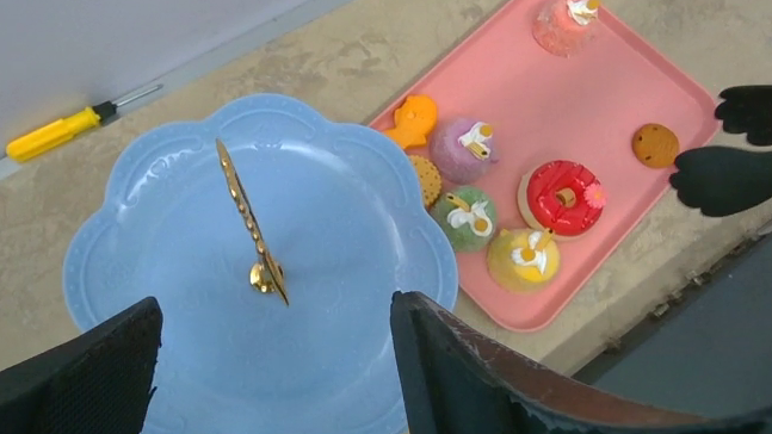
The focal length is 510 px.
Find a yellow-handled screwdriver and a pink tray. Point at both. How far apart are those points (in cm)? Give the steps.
Yellow-handled screwdriver: at (48, 136), depth ≈ 45.4 cm
Pink tray: at (568, 106), depth ≈ 47.4 cm
Gap across the image ≈ 47.5 cm
Depth gap = 47.4 - 45.4 = 2.0 cm
Distance = √(gap across the image² + depth gap²) = √(47.5² + 2.0²) = 47.5 cm
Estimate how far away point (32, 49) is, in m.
0.384
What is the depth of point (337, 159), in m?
0.227
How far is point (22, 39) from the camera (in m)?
0.372
